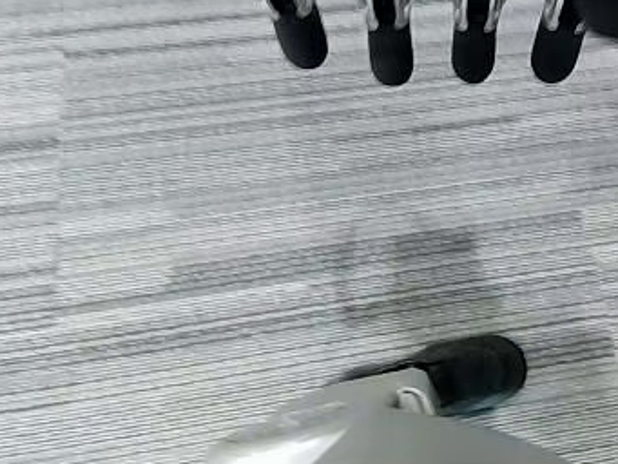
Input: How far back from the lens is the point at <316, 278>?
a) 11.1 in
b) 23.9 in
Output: b)
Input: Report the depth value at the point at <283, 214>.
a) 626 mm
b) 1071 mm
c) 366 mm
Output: a)
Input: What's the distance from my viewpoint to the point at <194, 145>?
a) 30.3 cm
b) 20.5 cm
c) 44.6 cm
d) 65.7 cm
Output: d)
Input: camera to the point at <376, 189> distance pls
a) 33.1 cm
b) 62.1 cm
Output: b)
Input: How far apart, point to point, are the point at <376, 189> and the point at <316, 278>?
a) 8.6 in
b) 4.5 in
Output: b)
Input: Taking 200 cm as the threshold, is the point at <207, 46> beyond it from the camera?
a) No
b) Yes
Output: a)
